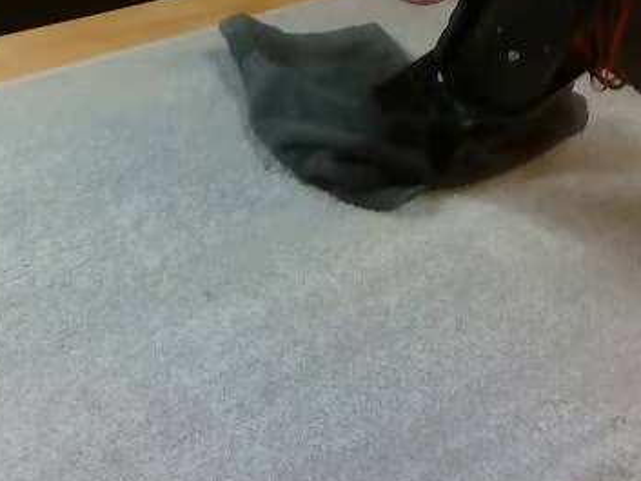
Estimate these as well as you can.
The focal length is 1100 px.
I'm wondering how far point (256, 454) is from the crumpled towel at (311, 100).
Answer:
26.3 cm.
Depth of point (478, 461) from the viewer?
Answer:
54.8 cm.
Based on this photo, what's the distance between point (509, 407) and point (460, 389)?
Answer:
2.7 cm.
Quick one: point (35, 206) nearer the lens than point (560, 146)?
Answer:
Yes.
